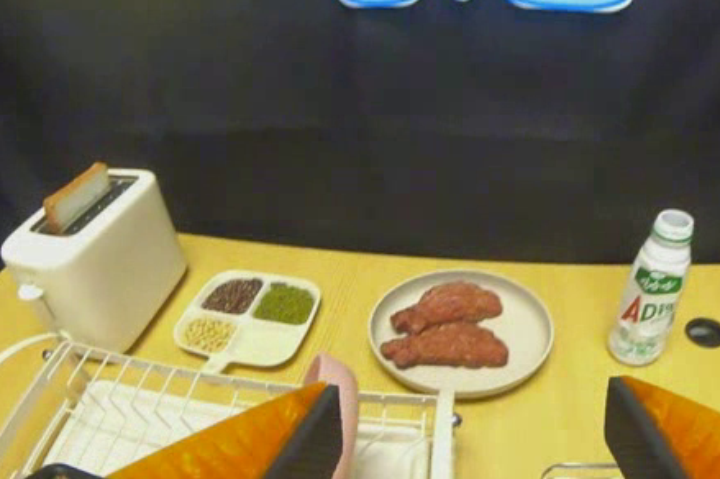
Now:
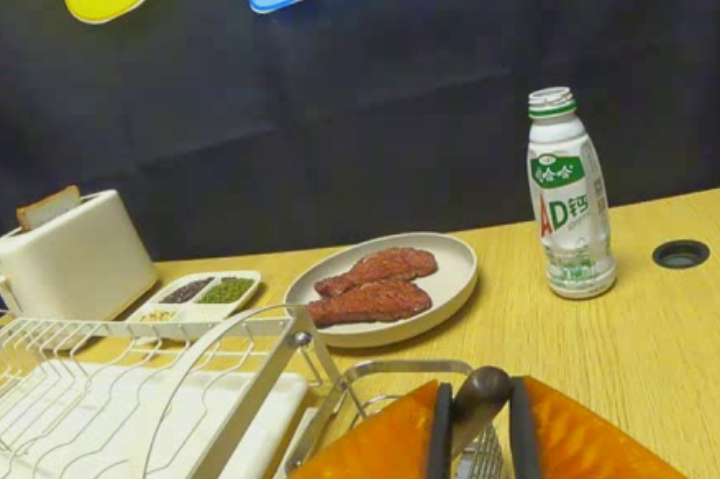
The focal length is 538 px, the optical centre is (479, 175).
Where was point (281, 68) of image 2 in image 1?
[354, 68]
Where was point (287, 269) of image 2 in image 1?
[345, 286]
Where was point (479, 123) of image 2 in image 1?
[554, 174]
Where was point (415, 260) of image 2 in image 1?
[483, 300]
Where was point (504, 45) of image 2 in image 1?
[602, 111]
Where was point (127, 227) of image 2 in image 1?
[163, 216]
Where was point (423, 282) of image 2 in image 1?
[496, 329]
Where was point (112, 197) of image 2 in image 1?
[150, 183]
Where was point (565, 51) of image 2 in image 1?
[655, 132]
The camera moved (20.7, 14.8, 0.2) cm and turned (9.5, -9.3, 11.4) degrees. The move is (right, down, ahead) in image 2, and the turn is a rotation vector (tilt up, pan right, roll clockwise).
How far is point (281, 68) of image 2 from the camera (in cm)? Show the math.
Match in image 1: (354, 68)
Lens distortion: too large to triangulate
Depth ≈ 67.0 cm
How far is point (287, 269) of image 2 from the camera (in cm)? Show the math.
Match in image 1: (345, 286)
Lens distortion: too large to triangulate
Depth ≈ 64.6 cm
